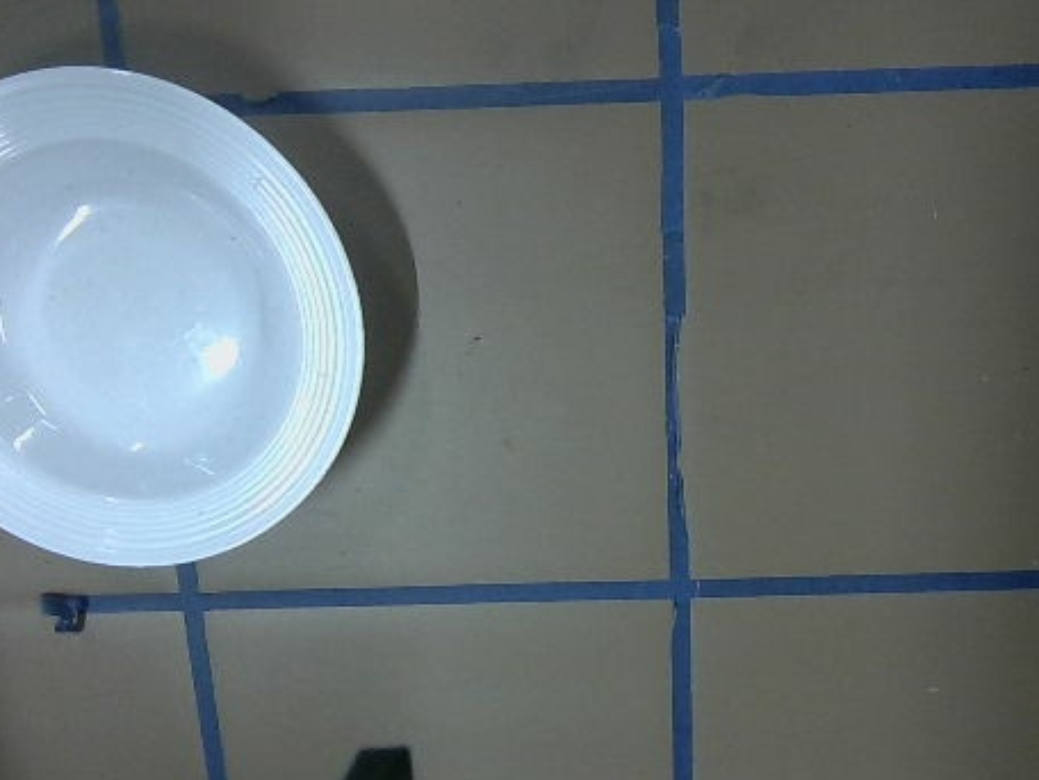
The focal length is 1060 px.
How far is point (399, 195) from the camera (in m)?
0.483
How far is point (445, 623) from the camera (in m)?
0.533
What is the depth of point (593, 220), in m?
0.484
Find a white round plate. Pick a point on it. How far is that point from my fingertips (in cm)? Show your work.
Where the fingertips would meet: pixel (729, 765), depth ~ 16.0 cm
White round plate: pixel (326, 361), depth ~ 47.3 cm
Forward = object depth - fingertip depth = 47.3 - 16.0 = 31.3 cm
Right of the fingertips ~ -15.7 cm
Down from the fingertips ~ -6.7 cm
Distance = sqrt(forward**2 + right**2 + down**2) = sqrt(31.3**2 + (-15.7)**2 + (-6.7)**2) = 35.7 cm
